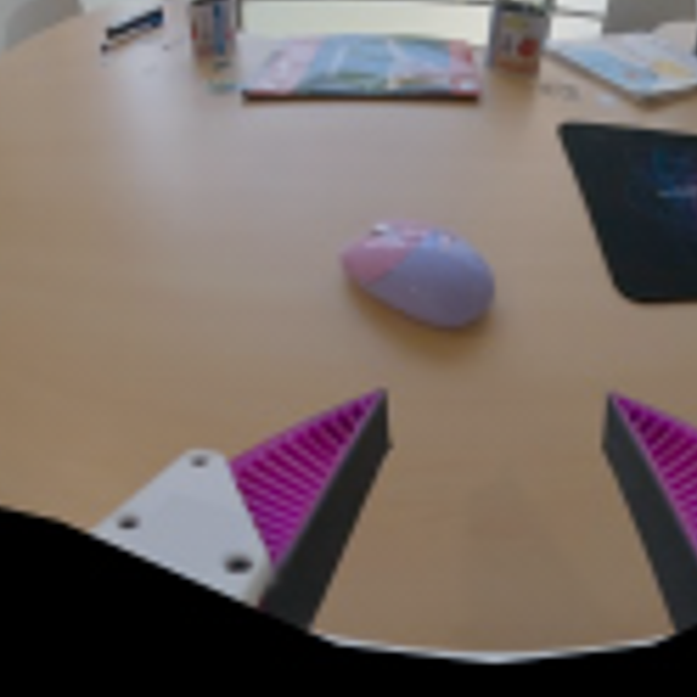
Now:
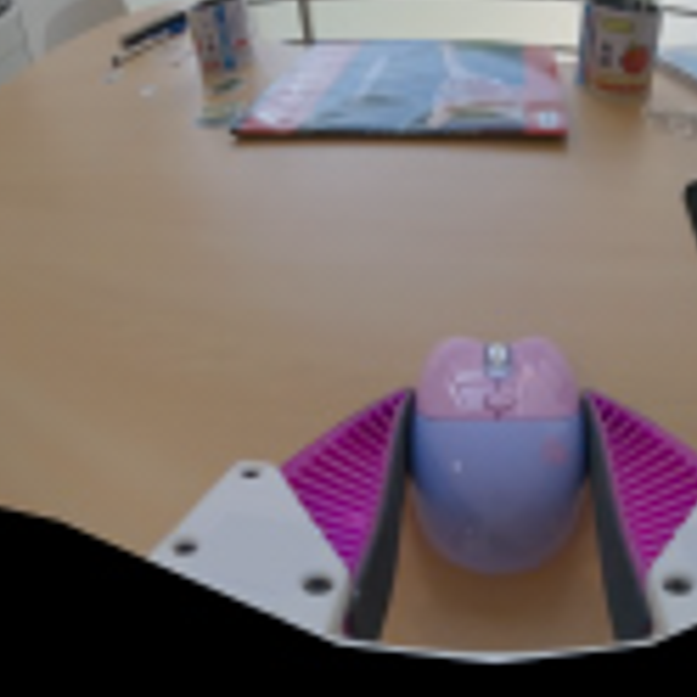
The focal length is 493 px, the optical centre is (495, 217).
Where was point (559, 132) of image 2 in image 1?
[474, 93]
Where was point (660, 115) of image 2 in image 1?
[545, 85]
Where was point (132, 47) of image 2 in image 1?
[117, 36]
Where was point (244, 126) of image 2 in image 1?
[252, 89]
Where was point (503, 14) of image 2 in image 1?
[419, 17]
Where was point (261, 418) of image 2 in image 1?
[306, 241]
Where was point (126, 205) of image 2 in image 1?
[164, 142]
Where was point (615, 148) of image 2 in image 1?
[512, 104]
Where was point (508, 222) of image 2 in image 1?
[445, 142]
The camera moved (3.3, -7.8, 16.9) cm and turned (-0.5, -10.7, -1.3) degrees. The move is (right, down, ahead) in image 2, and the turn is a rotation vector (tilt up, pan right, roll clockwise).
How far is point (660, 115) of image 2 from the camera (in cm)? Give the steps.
Match in image 1: (545, 85)
Lens distortion: too large to triangulate
Depth ≈ 40.8 cm
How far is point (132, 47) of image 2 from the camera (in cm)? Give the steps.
Match in image 1: (117, 36)
Lens distortion: too large to triangulate
Depth ≈ 60.1 cm
